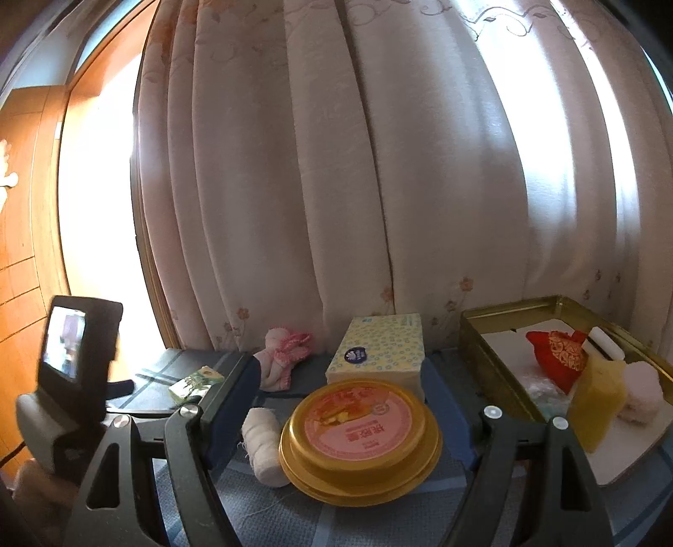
viewer distance to the surface at (404, 344) ... 25.3 cm
viewer distance to the surface at (185, 342) ... 39.7 cm
viewer distance to the surface at (340, 472) ... 12.4 cm
viewer distance to the surface at (452, 203) ... 27.1 cm
